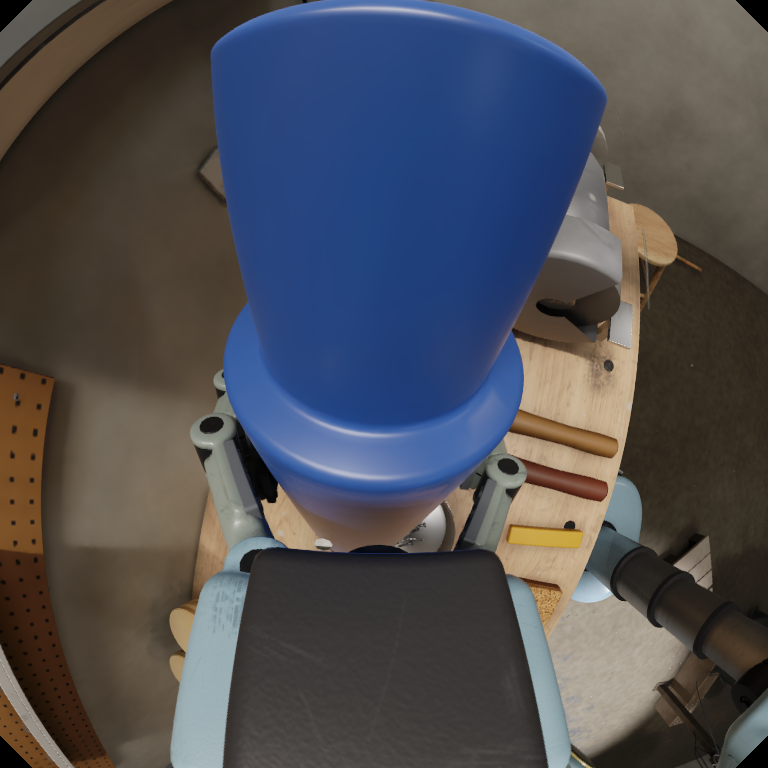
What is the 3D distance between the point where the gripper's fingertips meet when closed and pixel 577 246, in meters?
0.213

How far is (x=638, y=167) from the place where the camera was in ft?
3.065

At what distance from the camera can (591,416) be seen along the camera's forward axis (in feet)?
1.235

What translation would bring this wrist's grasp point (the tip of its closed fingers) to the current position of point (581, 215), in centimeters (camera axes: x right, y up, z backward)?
(21.5, 18.1, -10.4)

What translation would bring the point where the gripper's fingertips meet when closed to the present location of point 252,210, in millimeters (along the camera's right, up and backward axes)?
(-6, 23, 117)

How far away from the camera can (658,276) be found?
87.9 centimetres

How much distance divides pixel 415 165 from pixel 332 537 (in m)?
0.133

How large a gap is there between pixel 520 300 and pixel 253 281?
38 millimetres

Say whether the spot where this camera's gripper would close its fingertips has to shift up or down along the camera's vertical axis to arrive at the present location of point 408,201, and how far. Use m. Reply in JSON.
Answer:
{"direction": "up", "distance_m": 0.020}

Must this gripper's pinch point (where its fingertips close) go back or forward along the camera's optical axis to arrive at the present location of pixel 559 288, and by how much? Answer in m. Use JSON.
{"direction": "forward", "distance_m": 0.109}

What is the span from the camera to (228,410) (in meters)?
0.092

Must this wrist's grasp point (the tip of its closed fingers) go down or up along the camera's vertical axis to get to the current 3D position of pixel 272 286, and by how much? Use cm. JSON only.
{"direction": "up", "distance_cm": 1.7}

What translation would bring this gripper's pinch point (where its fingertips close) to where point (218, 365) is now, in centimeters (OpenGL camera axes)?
(-25.0, 3.3, -29.6)

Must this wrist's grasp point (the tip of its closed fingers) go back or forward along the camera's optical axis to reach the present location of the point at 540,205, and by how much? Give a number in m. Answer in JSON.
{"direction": "back", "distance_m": 0.120}

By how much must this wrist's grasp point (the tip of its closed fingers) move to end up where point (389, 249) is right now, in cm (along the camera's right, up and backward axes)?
(0.9, 1.7, 11.8)

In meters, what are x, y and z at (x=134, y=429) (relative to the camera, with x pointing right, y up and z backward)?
(-0.318, -0.058, -0.309)

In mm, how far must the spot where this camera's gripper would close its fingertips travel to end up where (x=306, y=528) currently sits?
372

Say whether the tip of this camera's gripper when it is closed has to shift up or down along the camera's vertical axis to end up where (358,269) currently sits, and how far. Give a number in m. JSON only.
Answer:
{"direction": "up", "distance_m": 0.016}

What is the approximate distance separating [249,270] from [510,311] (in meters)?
0.037

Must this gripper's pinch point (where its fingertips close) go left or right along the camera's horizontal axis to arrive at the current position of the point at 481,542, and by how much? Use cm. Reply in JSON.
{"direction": "right", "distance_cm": 3.4}
